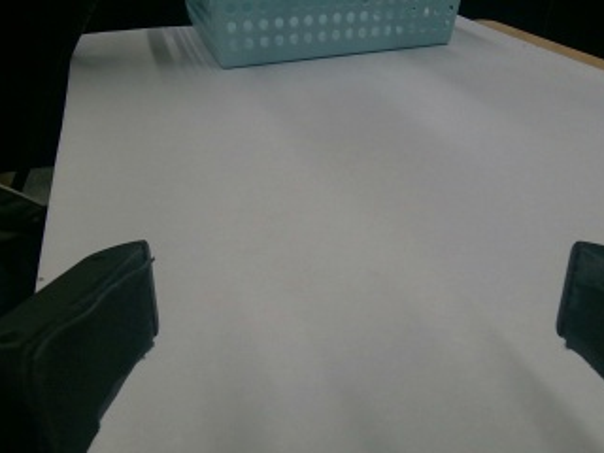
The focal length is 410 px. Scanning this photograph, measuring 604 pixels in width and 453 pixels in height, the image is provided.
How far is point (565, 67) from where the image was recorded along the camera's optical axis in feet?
1.380

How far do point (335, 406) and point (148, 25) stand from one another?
562 mm

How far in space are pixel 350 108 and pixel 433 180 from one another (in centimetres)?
11.2

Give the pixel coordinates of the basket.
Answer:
(321,29)

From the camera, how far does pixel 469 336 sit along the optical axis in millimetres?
161

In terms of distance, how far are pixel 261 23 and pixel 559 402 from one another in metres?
0.372

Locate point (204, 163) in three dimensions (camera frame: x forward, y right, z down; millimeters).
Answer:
(261, -61, -40)

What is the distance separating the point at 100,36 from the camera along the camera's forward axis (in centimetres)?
46.8

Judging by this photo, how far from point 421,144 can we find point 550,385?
0.182 metres

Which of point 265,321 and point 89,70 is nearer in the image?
point 265,321

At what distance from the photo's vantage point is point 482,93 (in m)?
0.359

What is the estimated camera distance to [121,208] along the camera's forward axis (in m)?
0.225

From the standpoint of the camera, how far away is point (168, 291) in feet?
0.589

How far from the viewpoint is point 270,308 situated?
172mm

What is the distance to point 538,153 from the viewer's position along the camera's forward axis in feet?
0.905

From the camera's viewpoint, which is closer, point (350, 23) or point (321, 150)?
point (321, 150)

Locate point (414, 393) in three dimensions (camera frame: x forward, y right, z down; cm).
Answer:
(14.2, 4.0, 5.9)

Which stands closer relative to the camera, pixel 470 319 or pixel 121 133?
pixel 470 319
